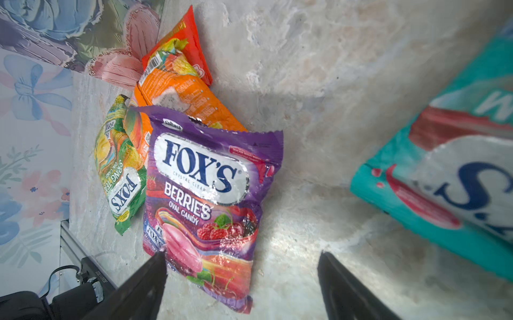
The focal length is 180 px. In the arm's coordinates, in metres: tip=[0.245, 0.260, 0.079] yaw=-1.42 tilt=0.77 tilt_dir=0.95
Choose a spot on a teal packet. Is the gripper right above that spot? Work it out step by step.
Teal packet: pixel (444, 180)
Spot straight below the gripper: (286, 227)
Offset right in the picture ≈ 0.084 m
Offset up in the picture ≈ 0.042 m
Picture right, in the arm's axes = (cos(yaw), sin(yaw)) = (cos(-1.42), sin(-1.42)) = (0.150, -0.989)
Picture up, in the arm's axes = (-sin(yaw), cos(yaw)) = (0.989, 0.150)
Move = offset right × picture right + offset up × picture up = 0.084 × (0.150, -0.989) + 0.042 × (0.989, 0.150) = (0.054, -0.077) m
Target = tip + move = (0.245, 0.260) + (0.054, -0.077) = (0.299, 0.183) m
Distance to move = √(0.054² + (-0.077)²) = 0.094 m
Lined up (within 0.02 m)? 0.094 ≥ 0.02, so no
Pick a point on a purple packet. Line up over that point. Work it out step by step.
Purple packet: pixel (205, 194)
Spot straight below the gripper: (286, 227)
Offset right in the picture ≈ -0.044 m
Offset up in the picture ≈ 0.028 m
Picture right, in the arm's axes = (cos(yaw), sin(yaw)) = (cos(-1.42), sin(-1.42)) = (0.150, -0.989)
Picture up, in the arm's axes = (-sin(yaw), cos(yaw)) = (0.989, 0.150)
Move = offset right × picture right + offset up × picture up = -0.044 × (0.150, -0.989) + 0.028 × (0.989, 0.150) = (0.021, 0.048) m
Target = tip + move = (0.245, 0.260) + (0.021, 0.048) = (0.266, 0.308) m
Distance to move = √(0.021² + 0.048²) = 0.052 m
Lined up before moving (within 0.02 m)? 0.052 ≥ 0.02, so no
